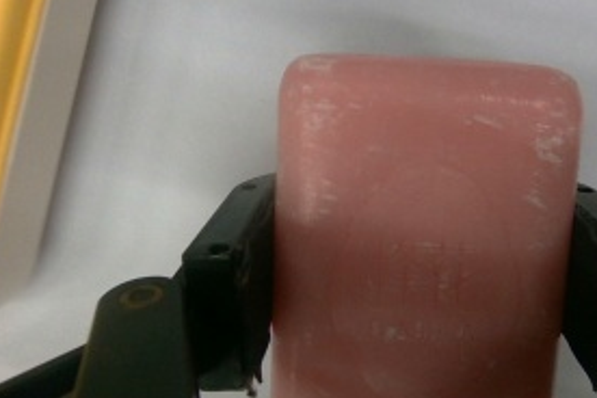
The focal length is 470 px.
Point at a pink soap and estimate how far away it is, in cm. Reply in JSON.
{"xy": [431, 143], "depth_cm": 6.6}
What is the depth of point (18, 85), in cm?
10.9
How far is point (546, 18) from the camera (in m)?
0.140
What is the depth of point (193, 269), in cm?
6.4
